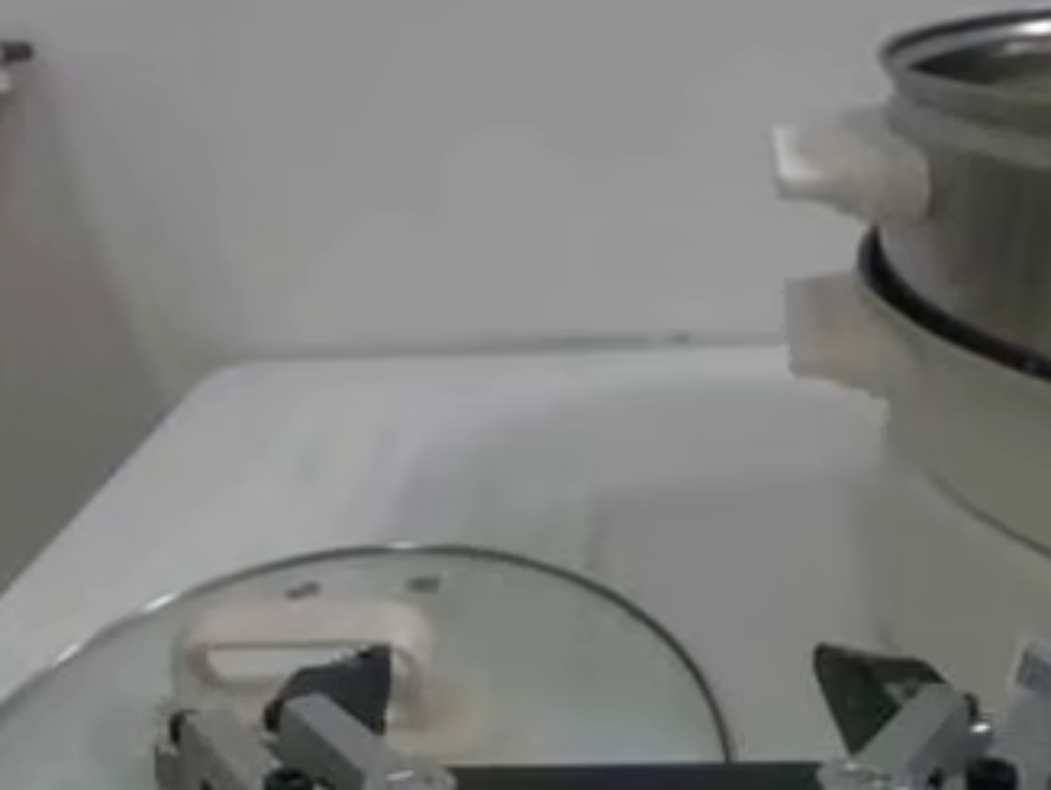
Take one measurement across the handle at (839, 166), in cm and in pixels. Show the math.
Actual span ≈ 4.5 cm
Edges: (774, 172), (922, 160)
Span in pixels = √((922 − 774)² + (172 − 160)²) = 148 px
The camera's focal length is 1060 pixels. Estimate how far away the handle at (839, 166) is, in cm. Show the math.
Distance from the camera = focal length × actual span / span in pixels = 1060 × 4.5 / 148 = 32.2 cm
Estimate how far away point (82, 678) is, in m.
0.434
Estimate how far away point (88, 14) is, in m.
0.654
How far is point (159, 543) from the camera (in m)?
0.534
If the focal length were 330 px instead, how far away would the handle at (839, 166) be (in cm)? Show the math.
Distance from the camera = focal length × actual span / span in pixels = 330 × 4.5 / 148 = 10.0 cm
